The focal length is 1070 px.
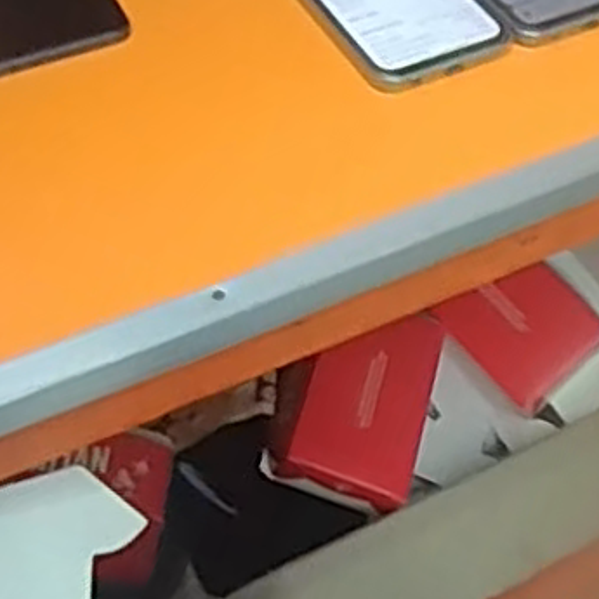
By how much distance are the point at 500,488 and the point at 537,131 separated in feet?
1.673

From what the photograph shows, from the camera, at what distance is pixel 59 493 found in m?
0.497

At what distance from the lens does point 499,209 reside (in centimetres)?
47.0

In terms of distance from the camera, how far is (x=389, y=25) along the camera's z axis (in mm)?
545

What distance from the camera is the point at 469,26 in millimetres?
544

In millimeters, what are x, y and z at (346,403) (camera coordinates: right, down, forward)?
(42, 92, 970)

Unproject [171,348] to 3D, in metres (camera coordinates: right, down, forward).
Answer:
(-0.051, 0.019, 0.431)

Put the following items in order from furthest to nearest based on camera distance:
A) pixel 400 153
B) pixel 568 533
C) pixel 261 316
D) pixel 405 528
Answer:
pixel 568 533
pixel 405 528
pixel 400 153
pixel 261 316

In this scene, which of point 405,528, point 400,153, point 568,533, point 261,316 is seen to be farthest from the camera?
point 568,533

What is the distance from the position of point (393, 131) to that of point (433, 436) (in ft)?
1.821

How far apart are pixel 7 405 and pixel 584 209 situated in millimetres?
272

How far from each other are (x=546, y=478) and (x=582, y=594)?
0.199 m

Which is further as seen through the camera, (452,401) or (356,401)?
(452,401)

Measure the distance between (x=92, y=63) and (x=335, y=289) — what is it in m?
0.190

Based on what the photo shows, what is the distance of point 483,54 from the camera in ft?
1.759

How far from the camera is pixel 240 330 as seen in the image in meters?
0.441

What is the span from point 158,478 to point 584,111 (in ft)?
1.498

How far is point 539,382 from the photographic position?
3.353 ft

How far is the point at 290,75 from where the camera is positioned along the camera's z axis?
545mm

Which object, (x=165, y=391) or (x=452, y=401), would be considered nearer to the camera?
(x=165, y=391)

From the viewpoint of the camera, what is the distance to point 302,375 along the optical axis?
0.965m

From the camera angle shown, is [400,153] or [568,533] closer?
[400,153]

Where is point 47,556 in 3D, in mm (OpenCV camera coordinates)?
(-114, 116, 496)
